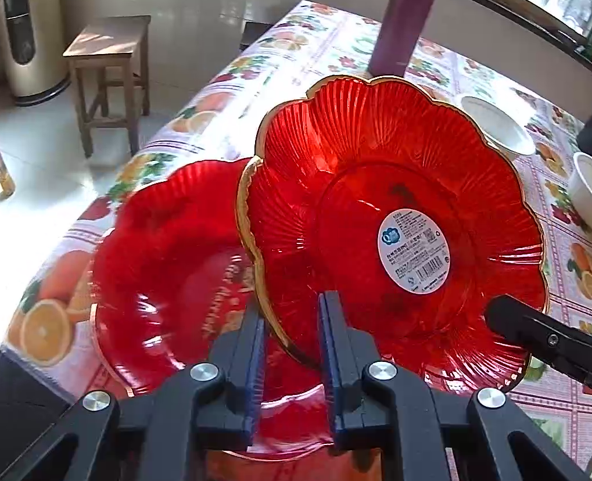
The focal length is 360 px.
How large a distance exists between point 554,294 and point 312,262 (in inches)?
12.47

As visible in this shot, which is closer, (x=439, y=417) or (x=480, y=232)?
(x=439, y=417)

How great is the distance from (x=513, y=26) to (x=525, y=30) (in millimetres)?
54

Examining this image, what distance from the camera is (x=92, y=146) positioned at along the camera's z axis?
4.278 feet

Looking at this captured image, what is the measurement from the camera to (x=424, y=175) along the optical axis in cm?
18.5

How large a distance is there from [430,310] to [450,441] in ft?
0.325

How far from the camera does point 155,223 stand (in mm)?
221

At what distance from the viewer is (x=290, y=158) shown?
158 millimetres

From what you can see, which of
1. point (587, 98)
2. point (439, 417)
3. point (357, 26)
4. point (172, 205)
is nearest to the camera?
point (439, 417)

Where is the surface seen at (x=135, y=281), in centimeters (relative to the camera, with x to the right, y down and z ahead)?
(-9.6, 2.6, 19.9)

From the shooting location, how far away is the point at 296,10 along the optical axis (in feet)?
2.055

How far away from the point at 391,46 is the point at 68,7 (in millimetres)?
1846

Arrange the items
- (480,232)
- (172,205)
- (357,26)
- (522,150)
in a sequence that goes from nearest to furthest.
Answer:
(480,232), (172,205), (522,150), (357,26)

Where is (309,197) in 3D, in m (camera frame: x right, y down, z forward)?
(0.006, -0.019, 0.159)

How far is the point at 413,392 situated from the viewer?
7.2 centimetres

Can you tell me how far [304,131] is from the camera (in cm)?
16.4

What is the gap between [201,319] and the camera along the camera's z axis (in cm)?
22.4

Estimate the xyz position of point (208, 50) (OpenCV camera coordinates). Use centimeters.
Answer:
(-40.8, -87.0, 145.8)

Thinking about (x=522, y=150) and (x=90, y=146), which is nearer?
(x=522, y=150)

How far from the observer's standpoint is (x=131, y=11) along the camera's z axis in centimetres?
133.3

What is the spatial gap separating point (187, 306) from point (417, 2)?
1.554 ft

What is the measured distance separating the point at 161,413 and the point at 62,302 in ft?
0.616

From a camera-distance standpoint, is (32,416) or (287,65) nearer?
(32,416)
